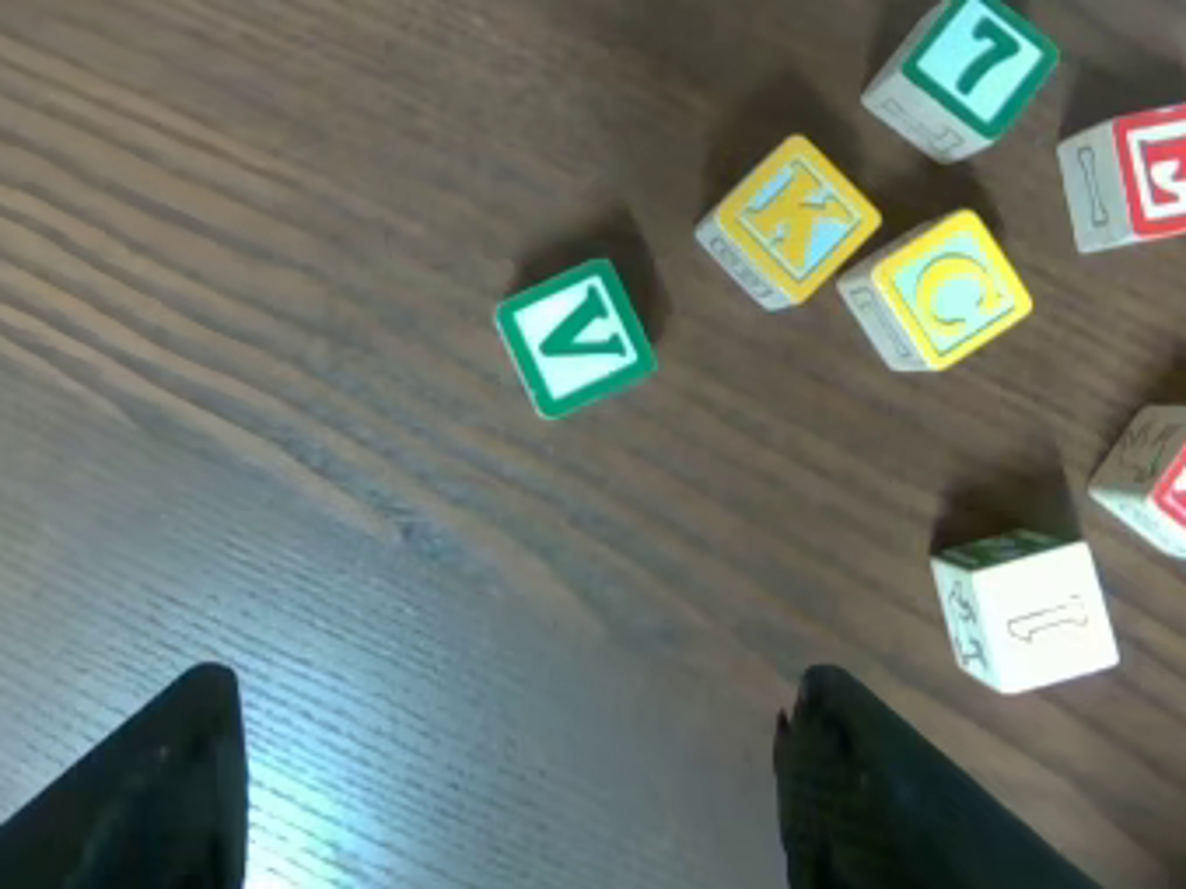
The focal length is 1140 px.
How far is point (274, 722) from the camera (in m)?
0.294
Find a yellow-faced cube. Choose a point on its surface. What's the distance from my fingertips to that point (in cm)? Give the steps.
Where the fingertips would meet: at (494, 733), depth ≈ 9.5 cm
Yellow-faced cube: at (935, 292), depth ≈ 27.1 cm
Ahead = object depth - fingertip depth = 27.1 - 9.5 = 17.6 cm
Right of the fingertips ≈ 10.4 cm
Down from the fingertips ≈ -4.3 cm
Distance = √(ahead² + right² + down²) = √(17.6² + 10.4² + (-4.3)²) = 20.9 cm
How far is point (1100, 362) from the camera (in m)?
0.300
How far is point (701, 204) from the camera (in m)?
0.302
